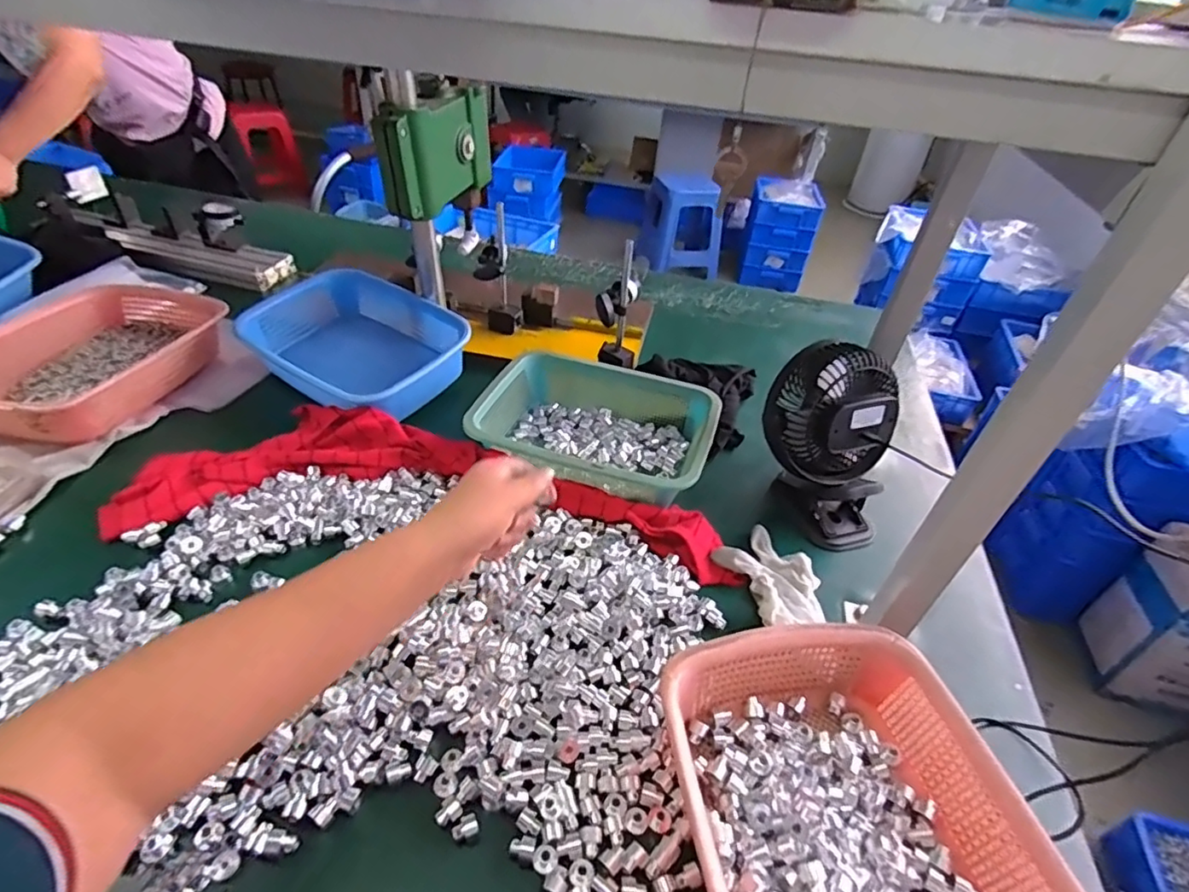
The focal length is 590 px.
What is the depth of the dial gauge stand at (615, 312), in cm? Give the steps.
Opposite edges: (626, 240), (626, 368)
Actual size: about 17.6 cm
Size in the image = 368 - 240 = 128 px
Distance = focal length * actual size / size in the image = 590 * 17.6 / 128 = 81.1 cm
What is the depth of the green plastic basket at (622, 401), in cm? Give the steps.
Opposite edges: (472, 404), (706, 462)
Actual size: about 29.5 cm
Size in the image = sqrt((706 - 472)^2 + (462 - 404)^2) = 241 px
Distance = focal length * actual size / size in the image = 590 * 29.5 / 241 = 72.2 cm
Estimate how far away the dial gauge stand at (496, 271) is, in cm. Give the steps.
Opposite edges: (496, 206), (516, 331)
Actual size: about 18.8 cm
Size in the image = sqrt((516 - 496)^2 + (331 - 206)^2) = 127 px
Distance = focal length * actual size / size in the image = 590 * 18.8 / 127 = 87.3 cm
